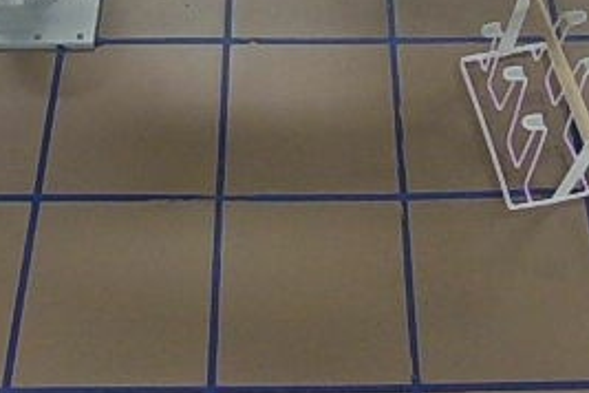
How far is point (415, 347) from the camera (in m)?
0.97
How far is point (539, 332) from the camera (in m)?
0.97
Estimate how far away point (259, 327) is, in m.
0.98
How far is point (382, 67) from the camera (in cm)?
115.6
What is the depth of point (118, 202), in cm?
106.1
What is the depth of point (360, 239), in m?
1.03
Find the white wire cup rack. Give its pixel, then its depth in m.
(528, 91), 1.139 m
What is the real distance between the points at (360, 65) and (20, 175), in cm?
48.6
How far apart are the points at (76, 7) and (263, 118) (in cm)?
33.1
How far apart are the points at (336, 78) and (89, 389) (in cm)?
51.0
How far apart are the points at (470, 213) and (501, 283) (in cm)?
9.6
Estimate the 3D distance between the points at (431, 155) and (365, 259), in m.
0.17
